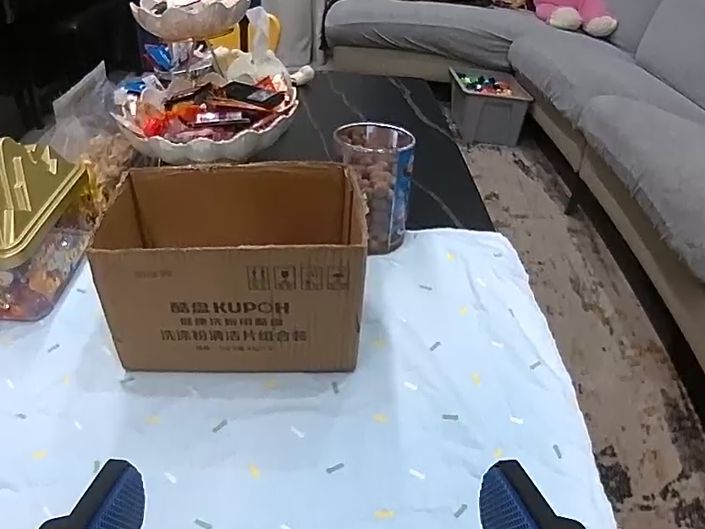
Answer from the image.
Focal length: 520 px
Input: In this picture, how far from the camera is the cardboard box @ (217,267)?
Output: approximately 409mm
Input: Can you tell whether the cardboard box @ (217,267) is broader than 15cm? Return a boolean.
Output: true
